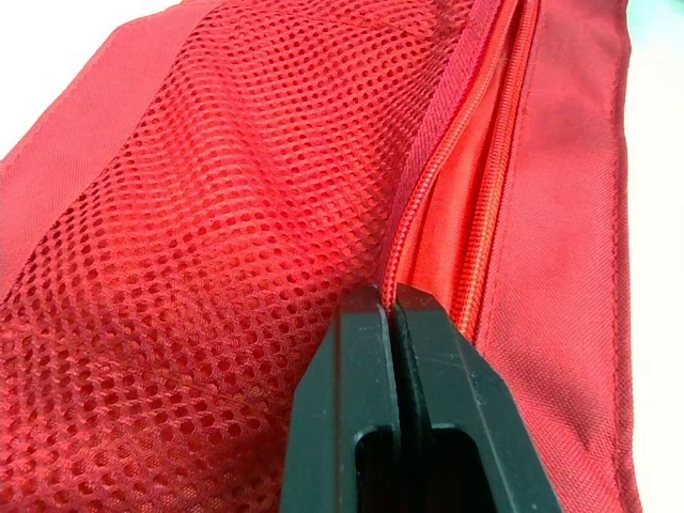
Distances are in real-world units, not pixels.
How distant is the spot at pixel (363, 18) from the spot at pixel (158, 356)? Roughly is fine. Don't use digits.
thirteen centimetres
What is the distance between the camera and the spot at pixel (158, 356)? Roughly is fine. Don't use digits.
nine centimetres
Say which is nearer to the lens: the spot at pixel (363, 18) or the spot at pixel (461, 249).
the spot at pixel (461, 249)
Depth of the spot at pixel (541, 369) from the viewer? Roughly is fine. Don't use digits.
nine centimetres
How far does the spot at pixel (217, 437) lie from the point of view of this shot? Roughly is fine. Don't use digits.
eight centimetres
